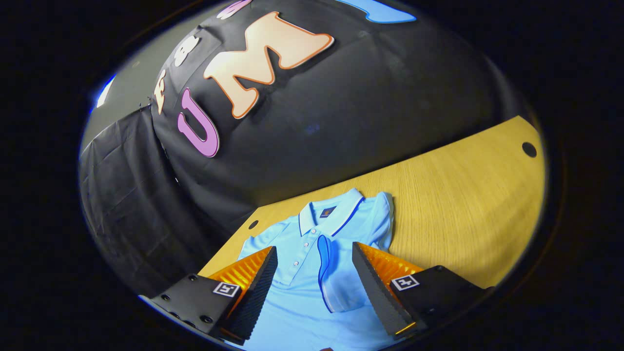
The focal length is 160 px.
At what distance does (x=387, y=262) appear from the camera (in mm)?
94

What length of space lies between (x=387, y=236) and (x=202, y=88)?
66.6 cm

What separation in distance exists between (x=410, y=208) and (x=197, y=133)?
707 millimetres

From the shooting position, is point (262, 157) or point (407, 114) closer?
point (407, 114)

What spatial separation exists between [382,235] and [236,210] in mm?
743

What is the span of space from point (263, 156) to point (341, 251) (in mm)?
368

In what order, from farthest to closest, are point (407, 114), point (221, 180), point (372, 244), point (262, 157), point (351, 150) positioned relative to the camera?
1. point (221, 180)
2. point (262, 157)
3. point (351, 150)
4. point (407, 114)
5. point (372, 244)

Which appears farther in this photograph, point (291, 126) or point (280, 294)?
point (291, 126)

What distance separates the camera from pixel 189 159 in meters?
0.591

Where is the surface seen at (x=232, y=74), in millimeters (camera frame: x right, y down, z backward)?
(-222, -336, -300)

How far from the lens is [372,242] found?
0.175 meters

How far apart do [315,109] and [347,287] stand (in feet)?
1.231

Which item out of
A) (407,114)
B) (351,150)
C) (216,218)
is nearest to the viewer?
(407,114)

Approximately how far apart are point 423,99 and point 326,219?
1.185ft

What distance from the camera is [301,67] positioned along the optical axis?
262 millimetres

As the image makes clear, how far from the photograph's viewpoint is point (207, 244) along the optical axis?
2.309ft

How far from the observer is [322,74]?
0.864ft

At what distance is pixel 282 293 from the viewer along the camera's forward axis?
0.594ft

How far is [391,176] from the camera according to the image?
1.029 ft

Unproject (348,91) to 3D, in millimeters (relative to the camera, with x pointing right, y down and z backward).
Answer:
(77, -207, -274)

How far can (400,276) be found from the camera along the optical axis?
0.234ft

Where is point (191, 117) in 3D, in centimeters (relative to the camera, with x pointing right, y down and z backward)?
(-46.6, -27.4, -42.5)

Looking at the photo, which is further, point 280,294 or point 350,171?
point 350,171
